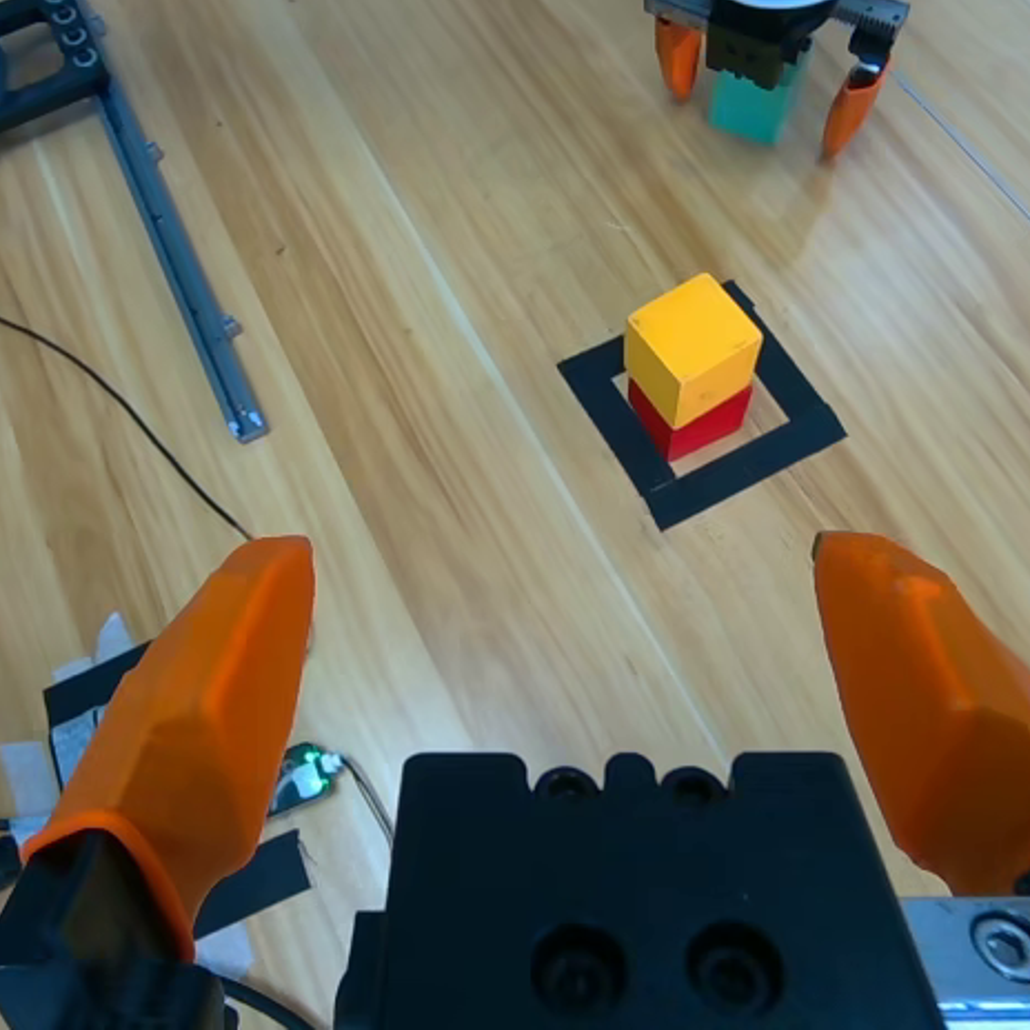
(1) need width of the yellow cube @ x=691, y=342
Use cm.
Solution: 5.3 centimetres
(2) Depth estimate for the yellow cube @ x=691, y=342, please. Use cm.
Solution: 34.7 centimetres
